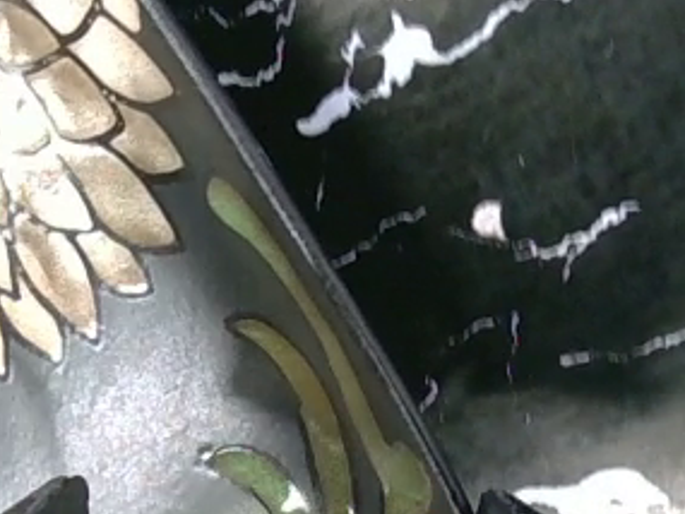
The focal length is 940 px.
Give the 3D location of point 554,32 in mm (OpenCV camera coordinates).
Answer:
(32, -34, 154)

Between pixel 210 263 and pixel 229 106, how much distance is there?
2.8 cm

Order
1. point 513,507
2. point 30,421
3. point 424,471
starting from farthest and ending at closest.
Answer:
point 30,421 > point 424,471 > point 513,507

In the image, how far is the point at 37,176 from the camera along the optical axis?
0.168m

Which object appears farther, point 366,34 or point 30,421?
point 30,421

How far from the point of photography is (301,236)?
0.516 ft

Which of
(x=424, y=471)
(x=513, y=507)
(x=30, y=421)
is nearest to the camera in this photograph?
(x=513, y=507)

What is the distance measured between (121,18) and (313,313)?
5.7cm

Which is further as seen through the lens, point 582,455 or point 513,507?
point 582,455

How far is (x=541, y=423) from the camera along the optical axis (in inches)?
6.66

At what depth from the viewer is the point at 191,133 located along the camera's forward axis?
159 millimetres

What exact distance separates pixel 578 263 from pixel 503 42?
38mm

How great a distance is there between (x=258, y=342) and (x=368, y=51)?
0.052m

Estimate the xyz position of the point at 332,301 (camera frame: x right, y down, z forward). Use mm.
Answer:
(-2, 8, 156)

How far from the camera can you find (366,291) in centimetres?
17.1

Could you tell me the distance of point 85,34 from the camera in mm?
159

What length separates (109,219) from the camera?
16.7 centimetres

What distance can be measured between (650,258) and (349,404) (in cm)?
5.5

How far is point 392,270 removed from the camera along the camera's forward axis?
0.169 metres

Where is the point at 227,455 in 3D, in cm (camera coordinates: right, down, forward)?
(-2.1, 3.6, 16.9)

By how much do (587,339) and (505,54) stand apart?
49 mm

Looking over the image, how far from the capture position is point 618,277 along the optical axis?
0.525 ft

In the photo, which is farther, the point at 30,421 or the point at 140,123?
the point at 30,421
